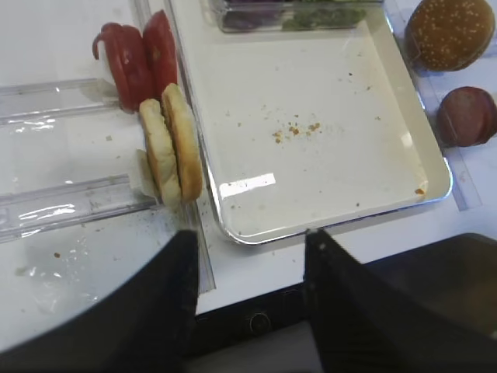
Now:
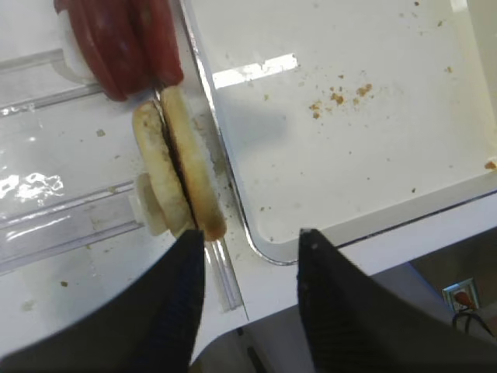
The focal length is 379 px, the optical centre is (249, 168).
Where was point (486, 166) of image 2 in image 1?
[416, 191]
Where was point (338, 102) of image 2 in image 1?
[295, 133]
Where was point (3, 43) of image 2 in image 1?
[47, 70]
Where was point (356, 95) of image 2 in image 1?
[308, 129]
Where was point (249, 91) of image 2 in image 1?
[226, 118]
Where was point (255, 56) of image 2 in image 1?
[232, 96]
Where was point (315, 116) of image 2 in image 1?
[277, 141]
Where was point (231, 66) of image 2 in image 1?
[214, 101]
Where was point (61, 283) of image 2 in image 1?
[55, 254]
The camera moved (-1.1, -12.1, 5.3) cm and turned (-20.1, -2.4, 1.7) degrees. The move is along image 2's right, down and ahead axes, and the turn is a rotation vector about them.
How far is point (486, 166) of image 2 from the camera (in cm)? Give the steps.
Match in image 1: (416, 191)
Lens distortion: small
Without the rotation = (416, 191) rotated by (20.1, 2.4, -1.7) degrees = (442, 48)
Disparity in y = 48 − 166 = -118 px
Pixels from centre = 48 − 168 = -120 px
Depth = (focal length × move down − pixels from centre × move ahead) ÷ disparity = (379 × (-12.1) − (-120) × 5.3) ÷ (-118) = (-4585.9 − (-636)) ÷ (-118) = -3949.9 ÷ (-118) = 33.5 cm
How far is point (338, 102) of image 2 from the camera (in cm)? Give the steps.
Match in image 1: (295, 133)
Lens distortion: small
Without the rotation = (295, 133) rotated by (20.1, 2.4, -1.7) degrees = (314, -14)
Disparity in y = -14 − 102 = -116 px
Pixels from centre = -14 − 168 = -182 px
Depth = (focal length × move down − pixels from centre × move ahead) ÷ disparity = (379 × (-12.1) − (-182) × 5.3) ÷ (-116) = (-4585.9 − (-964.6)) ÷ (-116) = -3621.3 ÷ (-116) = 31.2 cm
